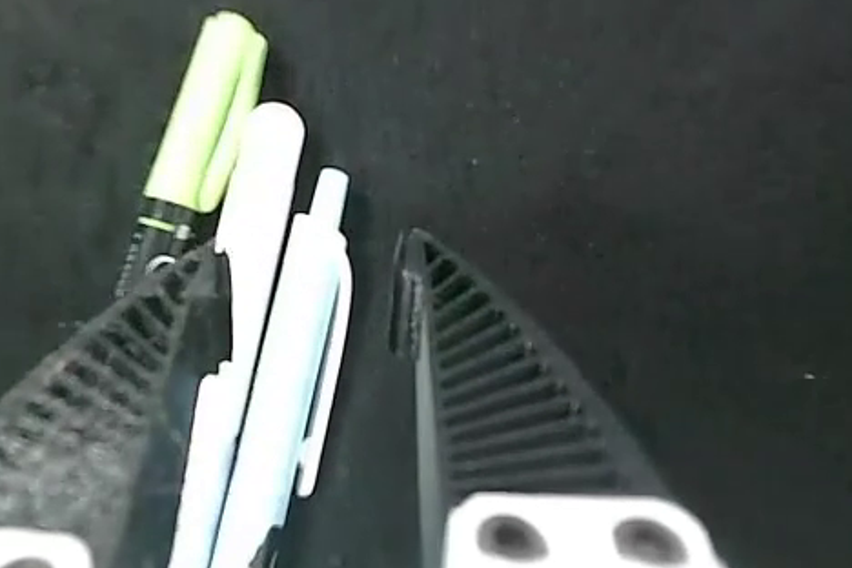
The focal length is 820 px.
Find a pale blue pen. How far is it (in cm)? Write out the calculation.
Pixel: (294, 394)
Endpoints: (254, 387), (330, 405)
Size in the image = √((330 - 254)² + (405 - 387)²) = 78 px
True size ≈ 1.5 cm
Depth = focal length · true size / size in the image = 820 · 1.5 / 78 = 15.8 cm
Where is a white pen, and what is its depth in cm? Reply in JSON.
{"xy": [255, 193], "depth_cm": 16.3}
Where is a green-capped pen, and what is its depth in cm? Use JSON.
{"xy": [204, 113], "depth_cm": 16.7}
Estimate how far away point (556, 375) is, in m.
0.100
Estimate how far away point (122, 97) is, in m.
0.186
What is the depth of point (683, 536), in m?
0.078
